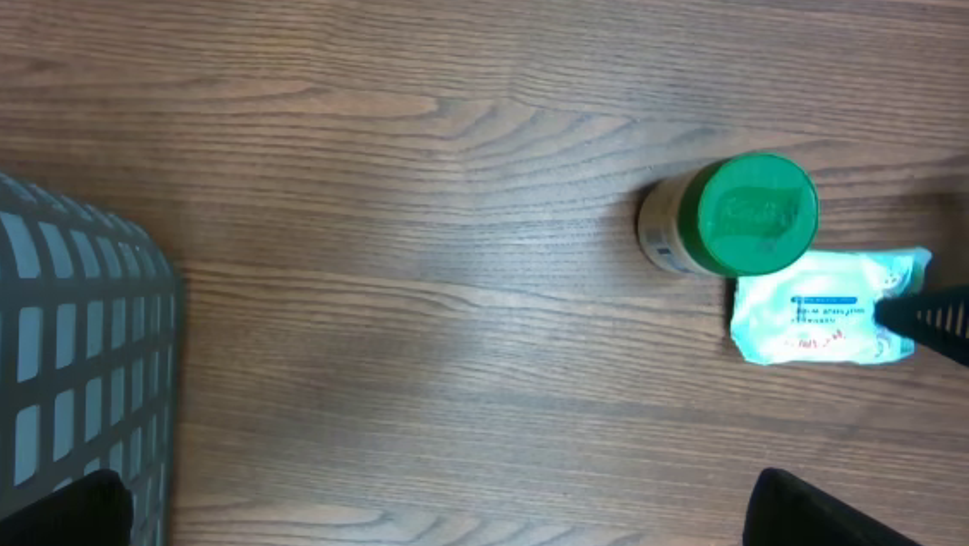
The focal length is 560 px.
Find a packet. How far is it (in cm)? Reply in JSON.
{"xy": [803, 309], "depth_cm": 36.7}
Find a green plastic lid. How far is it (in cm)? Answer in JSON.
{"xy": [750, 206], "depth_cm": 29.3}
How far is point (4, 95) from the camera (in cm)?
37.1
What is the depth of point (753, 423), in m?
0.388
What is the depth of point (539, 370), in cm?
38.5
